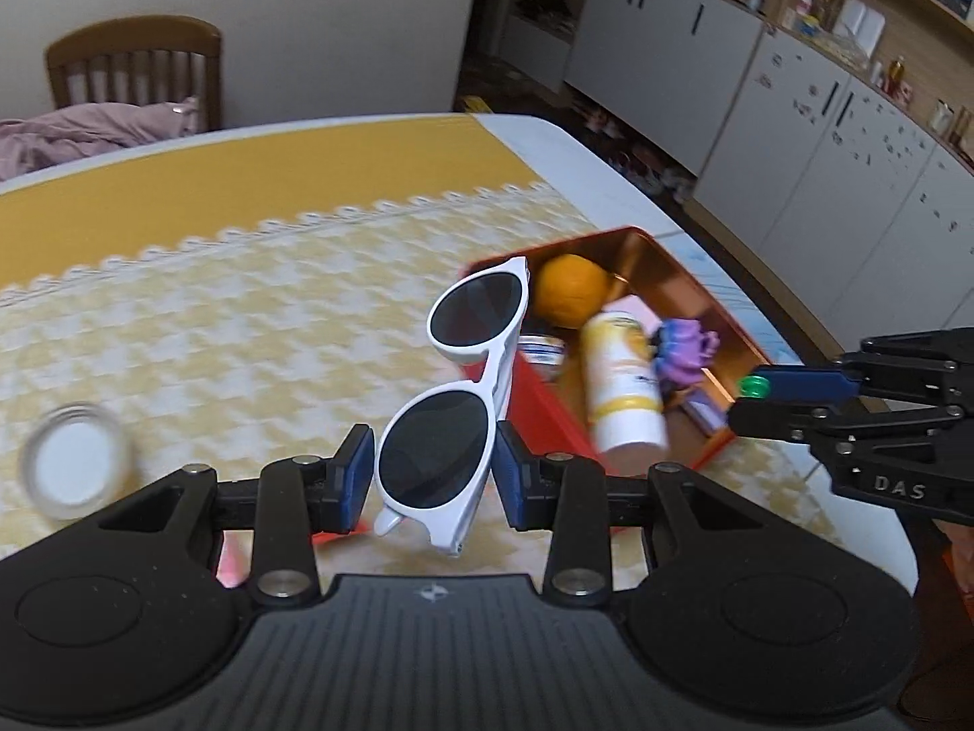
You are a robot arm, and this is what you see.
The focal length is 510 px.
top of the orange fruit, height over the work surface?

6.0 cm

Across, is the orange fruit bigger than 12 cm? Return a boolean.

False

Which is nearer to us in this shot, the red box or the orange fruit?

The red box

